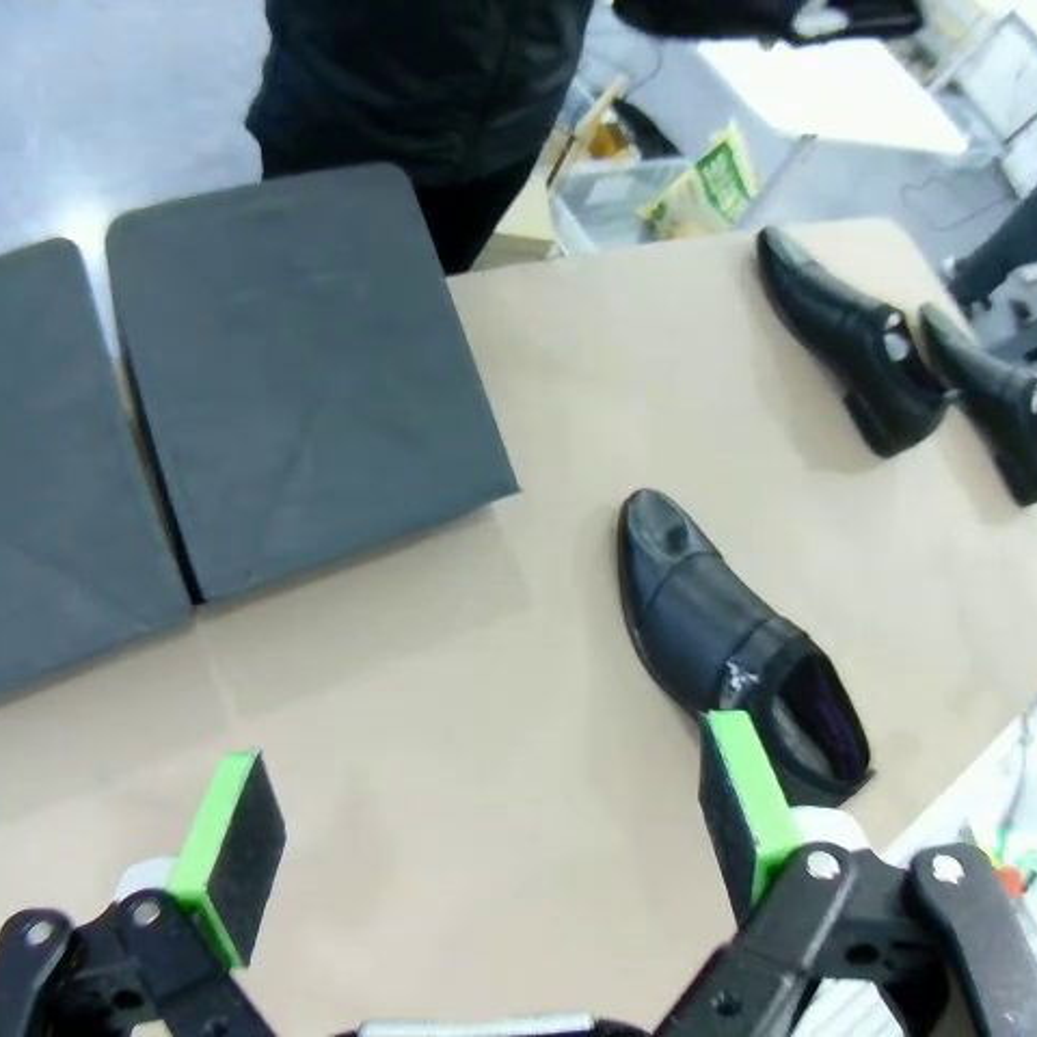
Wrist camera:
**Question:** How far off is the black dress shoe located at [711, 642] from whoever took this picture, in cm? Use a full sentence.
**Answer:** The distance from the camera to the black dress shoe located at [711, 642] is 51.3cm.

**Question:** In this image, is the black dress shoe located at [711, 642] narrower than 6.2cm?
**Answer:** No

